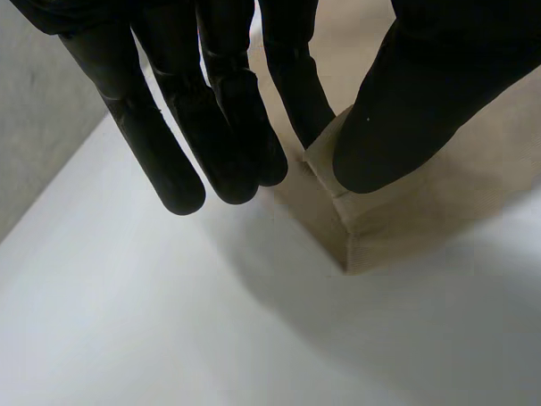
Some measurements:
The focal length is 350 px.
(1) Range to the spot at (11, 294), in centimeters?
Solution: Estimated at 41.4 cm.
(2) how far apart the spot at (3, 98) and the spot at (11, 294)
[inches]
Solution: That's roughly 10.1 in.
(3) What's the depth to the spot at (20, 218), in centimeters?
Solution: It's 51.9 cm away.
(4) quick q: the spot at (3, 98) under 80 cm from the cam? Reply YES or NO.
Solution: YES.
